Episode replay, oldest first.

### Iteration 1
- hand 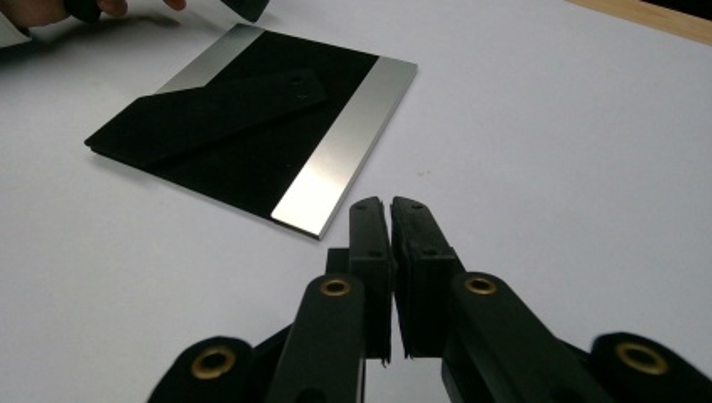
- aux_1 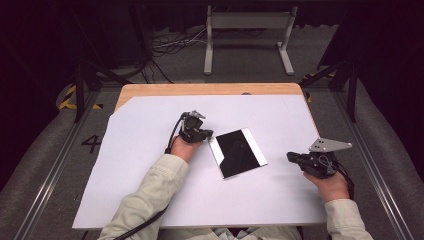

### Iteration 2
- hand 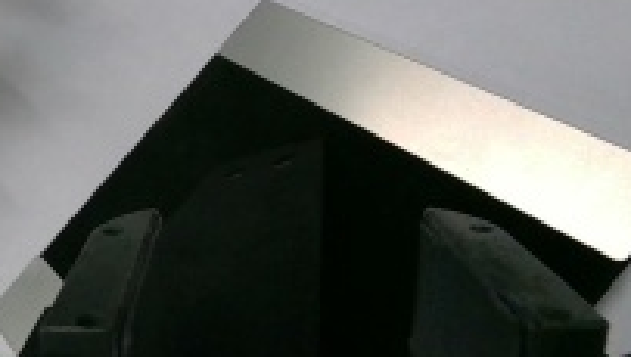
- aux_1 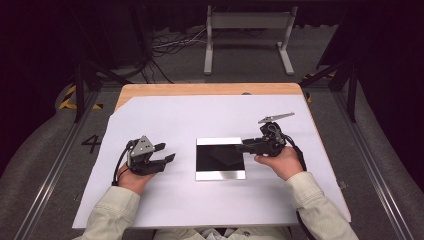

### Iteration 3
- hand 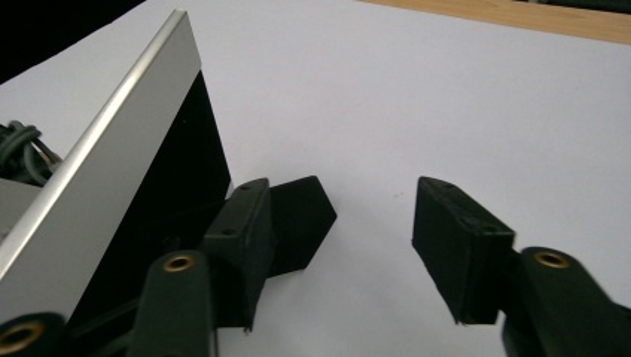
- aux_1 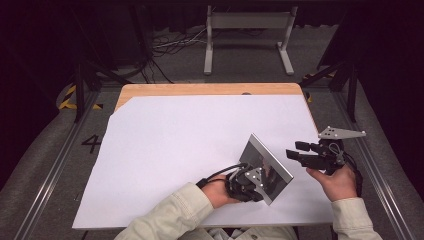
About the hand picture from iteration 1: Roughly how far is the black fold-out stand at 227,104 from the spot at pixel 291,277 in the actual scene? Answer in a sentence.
As the crow flies, the black fold-out stand at 227,104 to the spot at pixel 291,277 is 131 millimetres.

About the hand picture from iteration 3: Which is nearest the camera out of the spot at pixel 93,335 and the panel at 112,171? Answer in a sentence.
Comparing the spot at pixel 93,335 with the panel at 112,171, the nearer to the camera is the spot at pixel 93,335.

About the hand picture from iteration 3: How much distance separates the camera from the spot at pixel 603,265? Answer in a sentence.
From where the picture was taken, the spot at pixel 603,265 is about 198 millimetres away.

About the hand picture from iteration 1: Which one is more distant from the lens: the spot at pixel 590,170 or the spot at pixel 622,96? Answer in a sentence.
Seen from the camera, of the spot at pixel 590,170 and the spot at pixel 622,96 the further one is the spot at pixel 622,96.

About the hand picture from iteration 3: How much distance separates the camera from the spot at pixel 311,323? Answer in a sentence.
The camera's distance to the spot at pixel 311,323 comes out to 206 millimetres.

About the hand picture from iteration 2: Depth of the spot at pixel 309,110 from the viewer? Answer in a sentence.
The camera's distance to the spot at pixel 309,110 comes out to 229 millimetres.

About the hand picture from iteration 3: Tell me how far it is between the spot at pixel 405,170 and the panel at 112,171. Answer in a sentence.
The distance of the spot at pixel 405,170 from the panel at 112,171 is about 209 millimetres.

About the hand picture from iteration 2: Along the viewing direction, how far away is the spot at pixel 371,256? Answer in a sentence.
The spot at pixel 371,256 is at a depth of 194 millimetres.

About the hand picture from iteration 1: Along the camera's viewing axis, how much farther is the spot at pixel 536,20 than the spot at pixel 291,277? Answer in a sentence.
Compared with the spot at pixel 291,277, the spot at pixel 536,20 is farther from the lens by 137 millimetres.

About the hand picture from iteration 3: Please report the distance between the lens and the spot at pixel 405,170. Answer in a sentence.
Measured from the camera, the spot at pixel 405,170 is 263 millimetres away.

